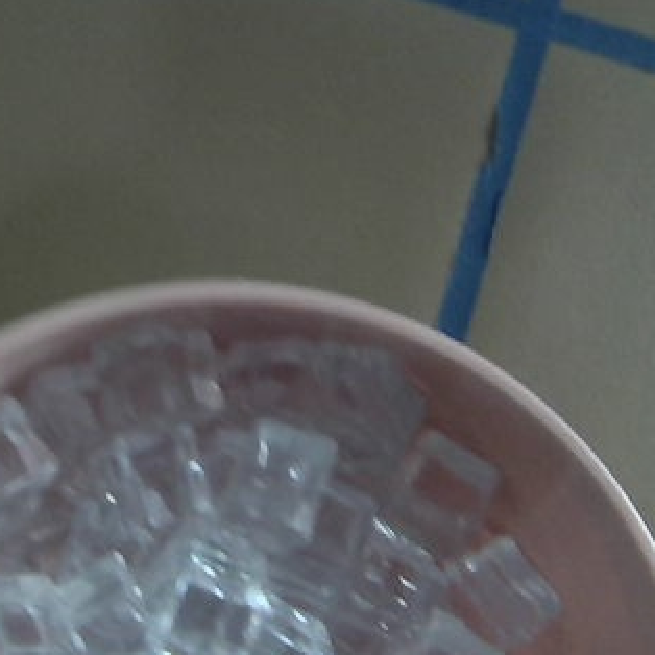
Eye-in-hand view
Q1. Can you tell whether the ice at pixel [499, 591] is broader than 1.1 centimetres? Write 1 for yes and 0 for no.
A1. 1

